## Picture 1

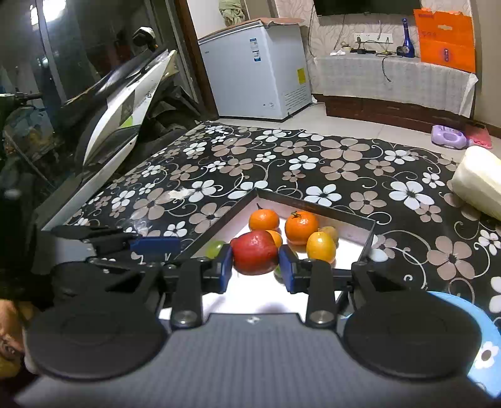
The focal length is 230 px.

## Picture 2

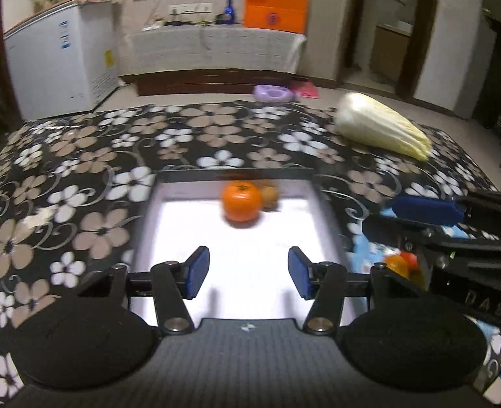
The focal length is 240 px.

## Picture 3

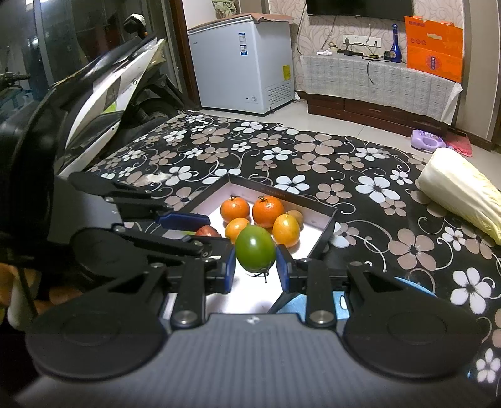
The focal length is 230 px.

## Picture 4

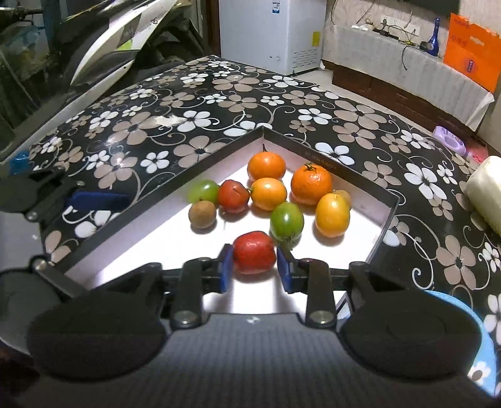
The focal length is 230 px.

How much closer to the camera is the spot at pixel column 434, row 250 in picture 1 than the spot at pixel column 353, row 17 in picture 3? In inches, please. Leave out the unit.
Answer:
47.1
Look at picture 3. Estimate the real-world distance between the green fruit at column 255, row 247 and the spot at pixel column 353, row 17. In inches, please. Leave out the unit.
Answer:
84.4
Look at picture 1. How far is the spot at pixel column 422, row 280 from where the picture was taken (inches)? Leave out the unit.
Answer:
7.6
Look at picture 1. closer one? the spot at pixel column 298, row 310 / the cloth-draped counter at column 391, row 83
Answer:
spot at pixel column 298, row 310
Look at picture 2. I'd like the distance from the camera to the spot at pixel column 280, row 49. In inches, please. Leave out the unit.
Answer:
55.6
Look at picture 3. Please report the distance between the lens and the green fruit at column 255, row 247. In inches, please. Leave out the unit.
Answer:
5.5
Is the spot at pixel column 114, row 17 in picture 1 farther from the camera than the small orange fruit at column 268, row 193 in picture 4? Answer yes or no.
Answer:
Yes
